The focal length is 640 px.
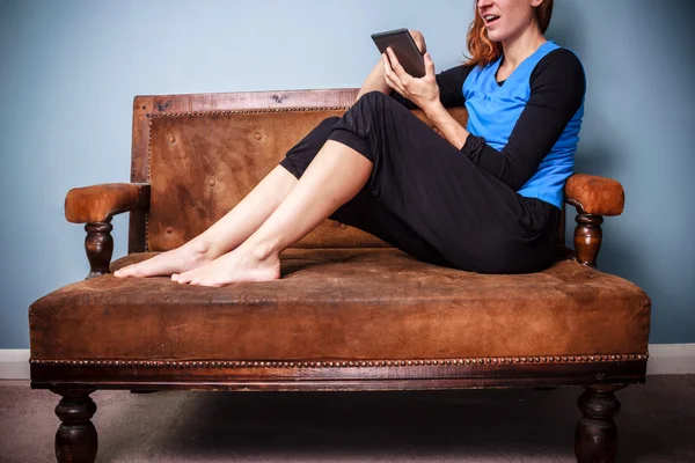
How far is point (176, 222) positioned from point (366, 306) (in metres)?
1.02

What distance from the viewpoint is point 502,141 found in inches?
74.4

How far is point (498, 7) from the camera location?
1884mm

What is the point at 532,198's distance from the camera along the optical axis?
68.6 inches

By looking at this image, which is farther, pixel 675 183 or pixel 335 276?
pixel 675 183

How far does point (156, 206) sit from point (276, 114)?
533mm

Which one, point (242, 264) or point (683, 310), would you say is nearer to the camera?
point (242, 264)

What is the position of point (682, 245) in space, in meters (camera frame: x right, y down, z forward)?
(1.31, 0.06, 2.49)

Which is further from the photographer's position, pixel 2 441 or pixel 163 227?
pixel 163 227

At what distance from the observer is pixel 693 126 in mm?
2438

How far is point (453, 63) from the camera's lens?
7.81ft

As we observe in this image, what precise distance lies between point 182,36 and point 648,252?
1.98m

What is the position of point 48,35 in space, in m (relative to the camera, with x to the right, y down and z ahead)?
(-1.13, -0.74, 2.40)

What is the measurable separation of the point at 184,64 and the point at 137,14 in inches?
10.0

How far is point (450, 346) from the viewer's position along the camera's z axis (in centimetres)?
147

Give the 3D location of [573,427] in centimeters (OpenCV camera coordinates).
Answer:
(69, 60, 194)

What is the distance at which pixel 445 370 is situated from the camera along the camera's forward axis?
4.87 feet

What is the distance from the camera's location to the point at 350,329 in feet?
4.80

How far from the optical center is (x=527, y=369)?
1.49 metres

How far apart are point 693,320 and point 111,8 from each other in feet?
8.38

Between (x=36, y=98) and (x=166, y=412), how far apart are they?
4.26ft
